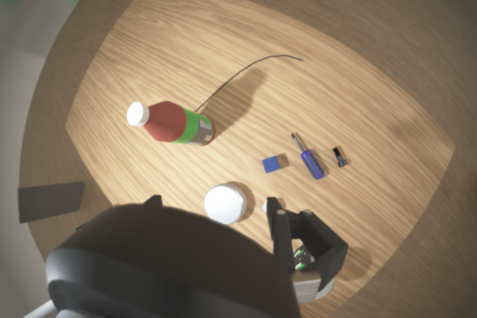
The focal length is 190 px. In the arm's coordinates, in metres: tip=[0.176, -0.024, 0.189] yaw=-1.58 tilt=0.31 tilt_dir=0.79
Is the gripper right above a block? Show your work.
Block: pixel (271, 164)
Going straight down, the gripper lands at: (264, 173)
Gap right in the picture ≈ 0.017 m
Gap up in the picture ≈ 0.019 m
Picture right, in the arm's axes = (cos(yaw), sin(yaw)) = (cos(-1.58), sin(-1.58)) = (-0.009, -1.000)
Picture up, in the arm's axes = (-sin(yaw), cos(yaw)) = (1.000, -0.009)
Move = gap right × picture right + gap up × picture up = 0.017 × (-0.009, -1.000) + 0.019 × (1.000, -0.009) = (0.019, -0.017) m
Goal = tip + move = (0.176, -0.024) + (0.019, -0.017) = (0.195, -0.041) m
Distance to move = √(0.019² + (-0.017)²) = 0.025 m
Lined up (within 0.02 m)? 0.025 ≥ 0.02, so no
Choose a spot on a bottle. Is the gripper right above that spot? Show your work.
Bottle: pixel (172, 123)
Going straight down, the gripper lands at: (264, 173)
Gap right in the picture ≈ -0.111 m
Gap up in the picture ≈ 0.083 m
Picture right, in the arm's axes = (cos(yaw), sin(yaw)) = (cos(-1.58), sin(-1.58)) = (-0.009, -1.000)
Picture up, in the arm's axes = (-sin(yaw), cos(yaw)) = (1.000, -0.009)
Move = gap right × picture right + gap up × picture up = -0.111 × (-0.009, -1.000) + 0.083 × (1.000, -0.009) = (0.084, 0.110) m
Goal = tip + move = (0.176, -0.024) + (0.084, 0.110) = (0.260, 0.086) m
Distance to move = √(0.084² + 0.110²) = 0.138 m
Lined up (within 0.02 m)? 0.138 ≥ 0.02, so no
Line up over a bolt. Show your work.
Bolt: pixel (339, 158)
Going straight down, the gripper lands at: (264, 173)
Gap right in the picture ≈ 0.149 m
Gap up in the picture ≈ 0.031 m
Picture right, in the arm's axes = (cos(yaw), sin(yaw)) = (cos(-1.58), sin(-1.58)) = (-0.009, -1.000)
Picture up, in the arm's axes = (-sin(yaw), cos(yaw)) = (1.000, -0.009)
Move = gap right × picture right + gap up × picture up = 0.149 × (-0.009, -1.000) + 0.031 × (1.000, -0.009) = (0.030, -0.149) m
Goal = tip + move = (0.176, -0.024) + (0.030, -0.149) = (0.206, -0.173) m
Distance to move = √(0.030² + (-0.149)²) = 0.152 m
Lined up already (within 0.02 m)? 0.152 ≥ 0.02, so no
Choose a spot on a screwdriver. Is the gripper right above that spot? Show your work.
Screwdriver: pixel (310, 161)
Going straight down, the gripper lands at: (264, 173)
Gap right in the picture ≈ 0.090 m
Gap up in the picture ≈ 0.026 m
Picture right, in the arm's axes = (cos(yaw), sin(yaw)) = (cos(-1.58), sin(-1.58)) = (-0.009, -1.000)
Picture up, in the arm's axes = (-sin(yaw), cos(yaw)) = (1.000, -0.009)
Move = gap right × picture right + gap up × picture up = 0.090 × (-0.009, -1.000) + 0.026 × (1.000, -0.009) = (0.025, -0.090) m
Goal = tip + move = (0.176, -0.024) + (0.025, -0.090) = (0.201, -0.114) m
Distance to move = √(0.025² + (-0.090)²) = 0.093 m
Lined up (within 0.02 m)? 0.093 ≥ 0.02, so no
